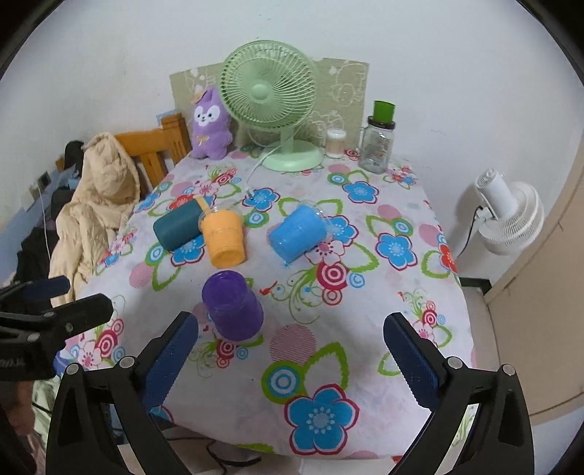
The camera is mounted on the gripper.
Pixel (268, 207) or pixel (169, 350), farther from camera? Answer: pixel (268, 207)
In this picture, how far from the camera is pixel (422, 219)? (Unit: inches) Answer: 16.5
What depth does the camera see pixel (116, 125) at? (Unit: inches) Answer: 23.5
